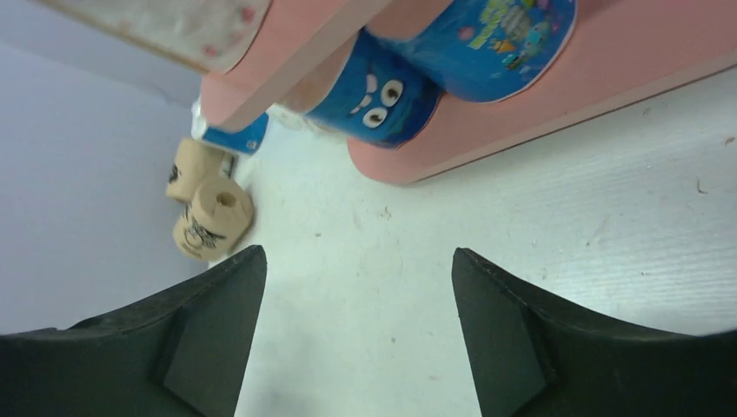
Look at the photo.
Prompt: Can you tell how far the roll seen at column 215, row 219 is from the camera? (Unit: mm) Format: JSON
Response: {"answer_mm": 600}

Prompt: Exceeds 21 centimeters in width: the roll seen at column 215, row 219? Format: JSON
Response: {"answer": false}

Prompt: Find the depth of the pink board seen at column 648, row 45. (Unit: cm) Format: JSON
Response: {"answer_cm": 22.1}

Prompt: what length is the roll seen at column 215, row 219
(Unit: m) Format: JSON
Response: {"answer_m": 0.147}

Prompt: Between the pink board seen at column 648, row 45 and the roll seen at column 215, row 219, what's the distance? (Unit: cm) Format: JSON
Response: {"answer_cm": 56.7}

